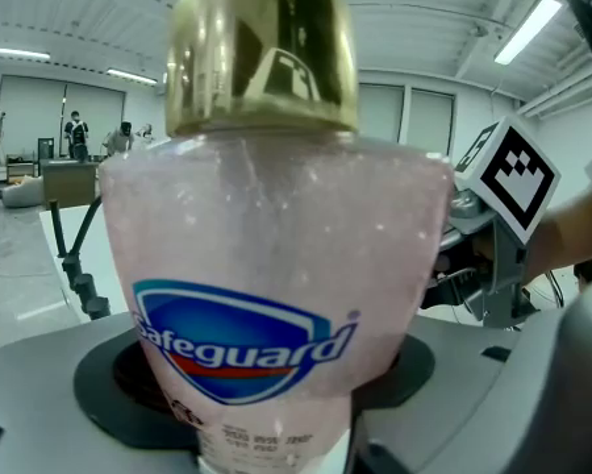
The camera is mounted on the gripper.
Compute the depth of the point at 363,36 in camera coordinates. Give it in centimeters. 188.8 centimeters
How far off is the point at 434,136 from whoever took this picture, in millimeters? 2756 millimeters
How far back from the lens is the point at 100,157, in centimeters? 347.6 centimeters
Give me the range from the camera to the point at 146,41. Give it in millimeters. 1757 millimeters
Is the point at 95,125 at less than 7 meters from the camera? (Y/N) Y
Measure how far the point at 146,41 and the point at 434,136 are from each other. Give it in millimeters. 5201 millimeters
